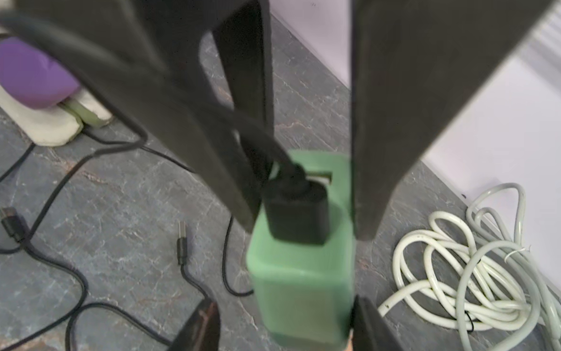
How much distance separates the camera from the surface at 489,120? A rough figure will do.
About 42 cm
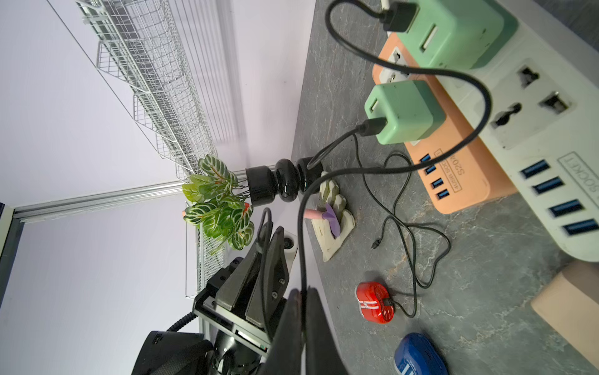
How much distance separates the camera from the surface at 465,210? A rough figure will do.
About 19 cm
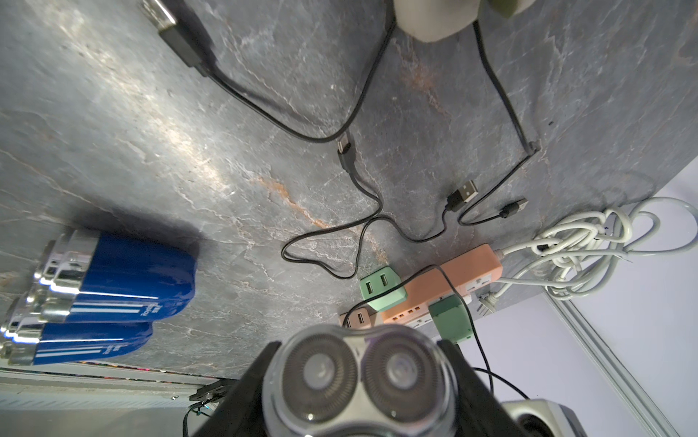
How much distance separates the camera from the surface at 577,271? A rough figure will do.
About 40 cm
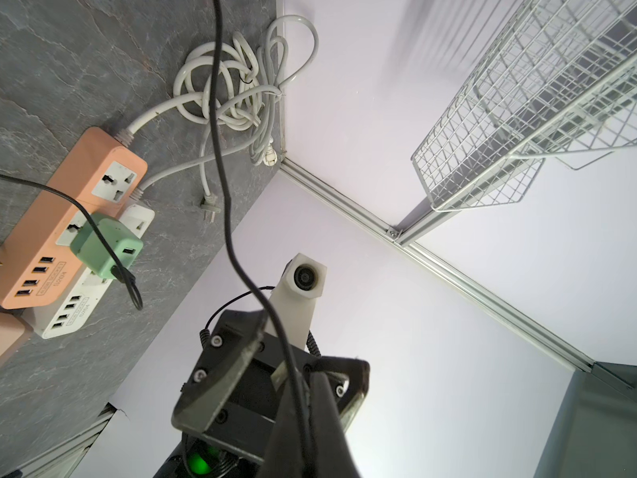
How much distance separates the camera from the surface at 102,261? A rough figure will do.
About 22 cm
